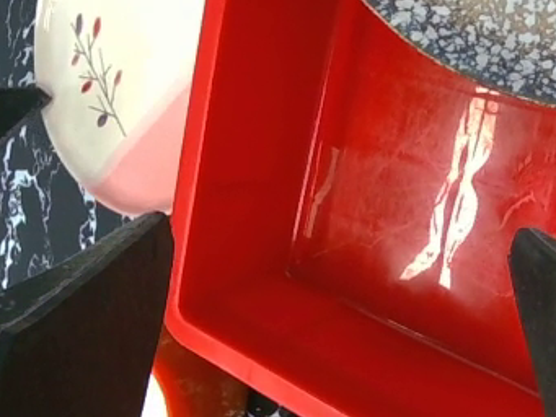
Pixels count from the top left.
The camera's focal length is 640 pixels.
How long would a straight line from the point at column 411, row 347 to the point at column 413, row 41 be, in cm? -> around 14.6 cm
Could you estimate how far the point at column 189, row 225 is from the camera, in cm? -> around 29.2 cm
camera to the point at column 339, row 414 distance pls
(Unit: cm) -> around 25.5 cm
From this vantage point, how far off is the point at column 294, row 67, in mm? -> around 306 mm
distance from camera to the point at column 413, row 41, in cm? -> around 23.3 cm
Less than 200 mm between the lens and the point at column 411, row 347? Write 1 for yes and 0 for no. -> 0
